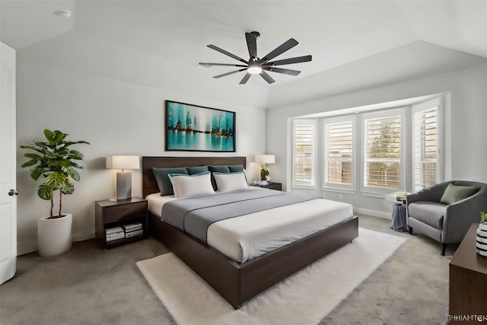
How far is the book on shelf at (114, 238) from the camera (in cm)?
320.7
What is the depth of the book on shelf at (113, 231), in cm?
325.2
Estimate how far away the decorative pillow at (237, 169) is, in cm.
489.1
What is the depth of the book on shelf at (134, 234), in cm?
340.0
